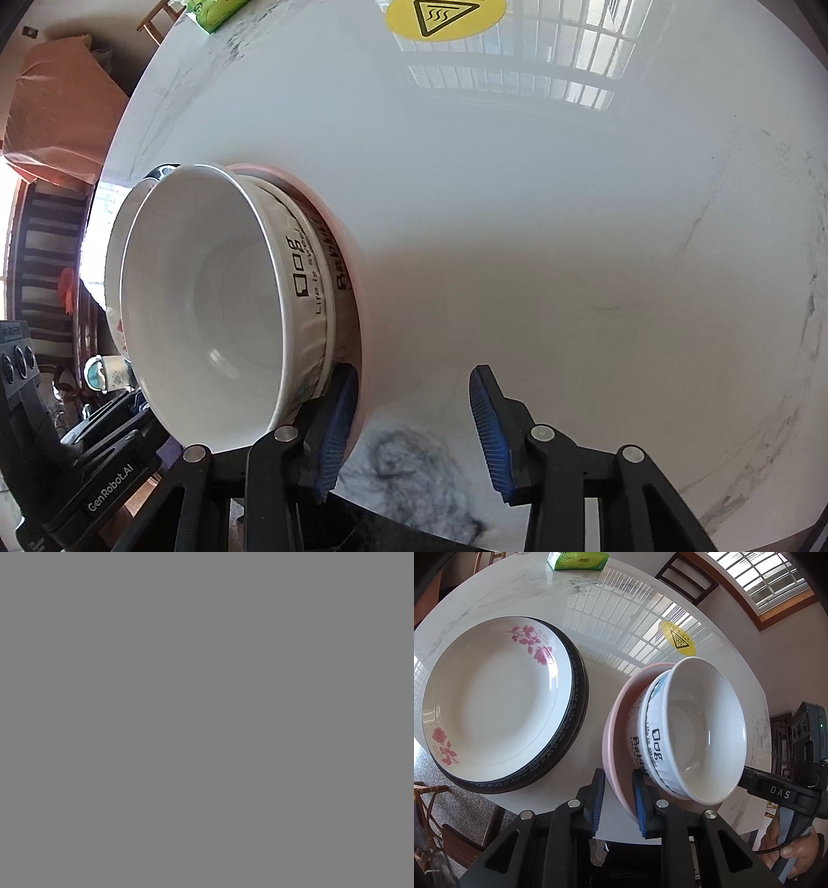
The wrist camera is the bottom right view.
**Question:** Can you tell how far the surface at column 680, row 641 is from the camera?
**Answer:** 271 millimetres

**Question:** camera to the surface at column 505, row 700 distance pls
**Answer:** 121 millimetres

**Question:** the surface at column 635, row 760 or the surface at column 580, row 688 nearer to camera
**Answer:** The surface at column 635, row 760

**Question:** How far into the scene is the surface at column 594, row 813, counting from the camera?
**Answer:** 72 millimetres

**Question:** Straight-line distance, the surface at column 580, row 688 to the surface at column 505, row 700?
**Answer:** 75 millimetres

**Question:** So how far away from us is the surface at column 679, row 786 in this picture?
**Answer:** 80 millimetres

**Question:** Find the real distance, not the image one, between the surface at column 679, row 786 and the surface at column 680, row 641.
**Answer:** 302 millimetres

**Question:** Give the 3D distance separating the surface at column 646, row 782 and the surface at column 594, row 813.
**Answer:** 44 millimetres

